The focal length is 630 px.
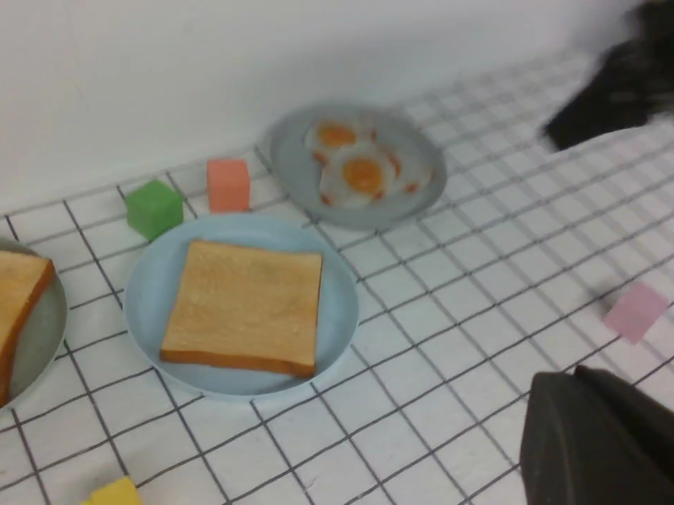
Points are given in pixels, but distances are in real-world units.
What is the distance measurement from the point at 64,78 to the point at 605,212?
0.57m

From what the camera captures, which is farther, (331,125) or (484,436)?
(331,125)

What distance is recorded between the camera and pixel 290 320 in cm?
48.2

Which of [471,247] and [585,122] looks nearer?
[585,122]

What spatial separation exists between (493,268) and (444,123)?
243 millimetres

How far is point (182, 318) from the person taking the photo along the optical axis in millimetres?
471

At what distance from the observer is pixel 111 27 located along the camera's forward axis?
1.646 ft

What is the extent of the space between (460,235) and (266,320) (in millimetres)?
266

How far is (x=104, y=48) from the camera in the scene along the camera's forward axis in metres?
0.51

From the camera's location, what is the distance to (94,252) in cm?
53.5

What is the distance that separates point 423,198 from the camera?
0.67m

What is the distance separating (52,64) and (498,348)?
0.43 meters

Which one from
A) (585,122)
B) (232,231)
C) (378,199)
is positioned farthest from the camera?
(378,199)

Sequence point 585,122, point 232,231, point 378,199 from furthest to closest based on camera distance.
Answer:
point 378,199
point 232,231
point 585,122

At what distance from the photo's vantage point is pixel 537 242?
0.68m

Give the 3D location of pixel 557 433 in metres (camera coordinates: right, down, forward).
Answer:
(0.033, 0.028, 0.097)

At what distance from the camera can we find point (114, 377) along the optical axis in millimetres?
455

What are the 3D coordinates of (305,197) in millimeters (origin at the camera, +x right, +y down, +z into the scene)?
(-32, -56, 641)

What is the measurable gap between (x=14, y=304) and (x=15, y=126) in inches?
6.51

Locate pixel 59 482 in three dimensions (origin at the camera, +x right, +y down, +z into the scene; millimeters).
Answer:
(-174, 145, 395)

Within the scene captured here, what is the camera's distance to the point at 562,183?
2.474ft

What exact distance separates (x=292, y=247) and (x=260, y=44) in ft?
0.66

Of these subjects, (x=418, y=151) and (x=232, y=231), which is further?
(x=418, y=151)
